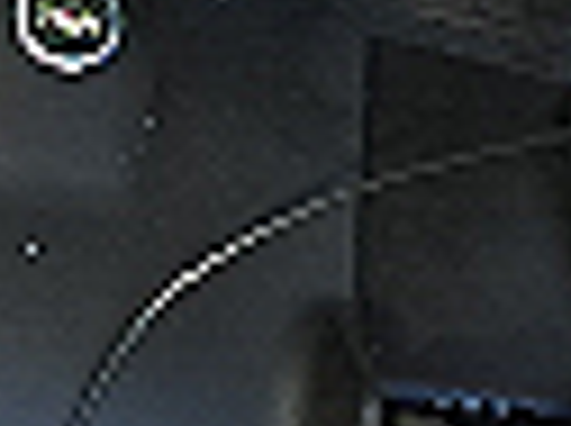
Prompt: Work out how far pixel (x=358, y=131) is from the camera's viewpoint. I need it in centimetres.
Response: It's about 47.5 cm away.

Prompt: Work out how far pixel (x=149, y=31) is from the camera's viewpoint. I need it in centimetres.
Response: It's about 44.3 cm away.

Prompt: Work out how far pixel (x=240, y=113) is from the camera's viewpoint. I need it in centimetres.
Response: It's about 45.1 cm away.

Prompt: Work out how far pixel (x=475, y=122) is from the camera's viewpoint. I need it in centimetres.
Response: It's about 55.4 cm away.

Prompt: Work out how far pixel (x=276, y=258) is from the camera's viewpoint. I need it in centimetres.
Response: It's about 43.5 cm away.

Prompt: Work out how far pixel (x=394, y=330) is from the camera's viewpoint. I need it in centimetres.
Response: It's about 47.5 cm away.

